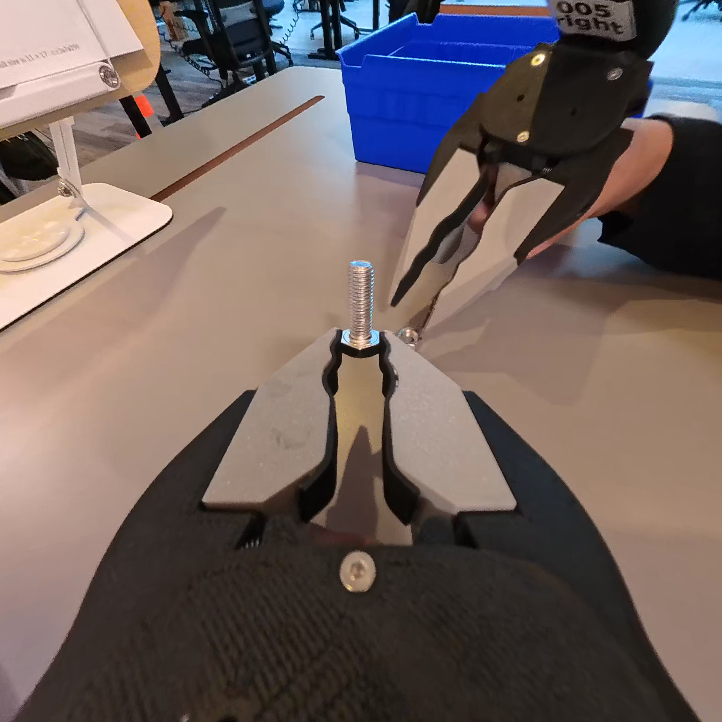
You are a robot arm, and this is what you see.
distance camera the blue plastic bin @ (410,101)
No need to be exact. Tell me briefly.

The camera is separated from the blue plastic bin @ (410,101) by 31 cm.

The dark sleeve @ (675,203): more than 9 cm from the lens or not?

yes

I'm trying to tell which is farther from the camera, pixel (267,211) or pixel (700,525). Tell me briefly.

Comparing how far pixel (267,211) and pixel (700,525) are from the camera, the farther is pixel (267,211).

